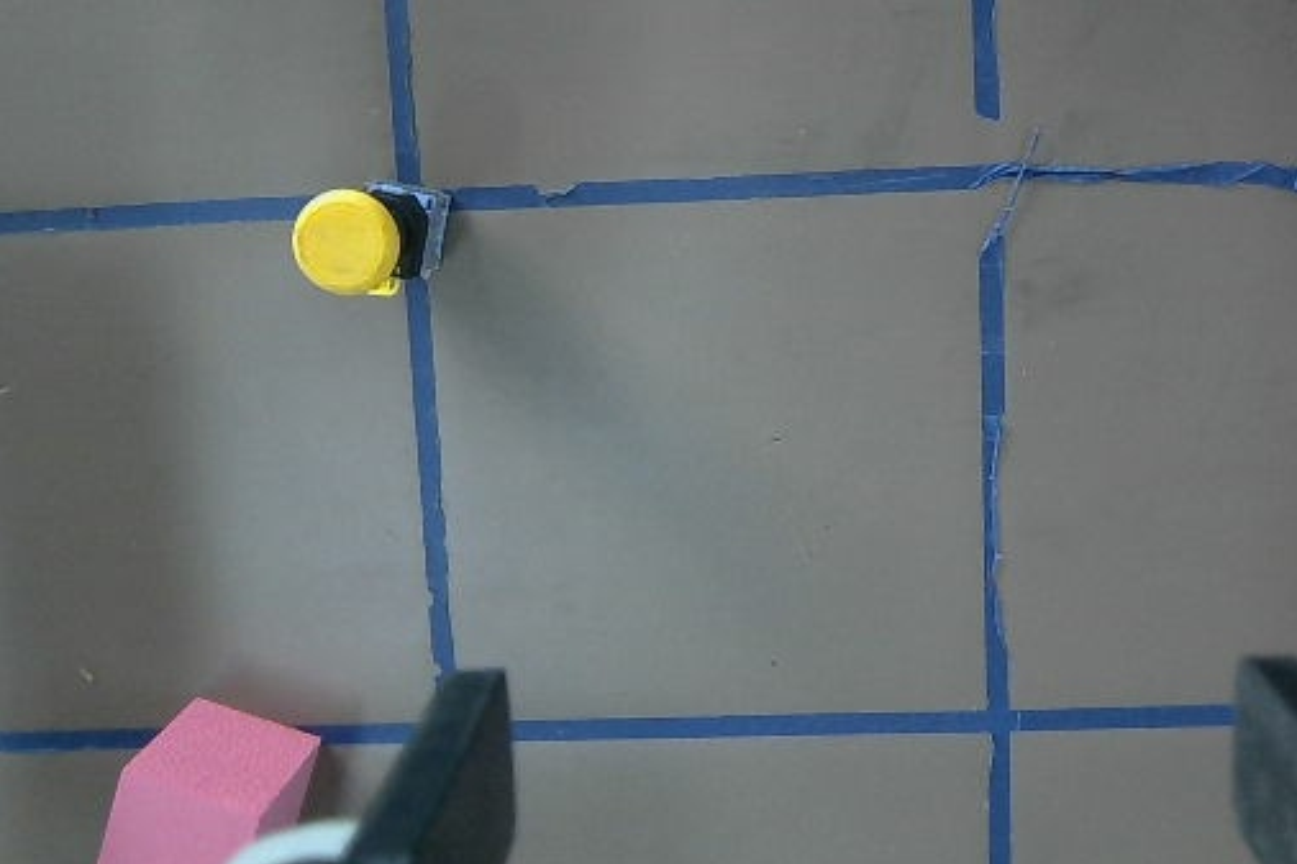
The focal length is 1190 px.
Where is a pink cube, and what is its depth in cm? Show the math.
Pixel: (221, 778)
Edge pixels: (122, 778), (290, 824)
Size in pixels = sqrt((290 - 122)^2 + (824 - 778)^2) = 174 px
Actual size ≈ 7.1 cm
Depth = focal length * actual size / size in pixels = 1190 * 7.1 / 174 = 48.6 cm
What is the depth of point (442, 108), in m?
0.495
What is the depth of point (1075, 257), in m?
0.492
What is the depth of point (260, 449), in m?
0.517
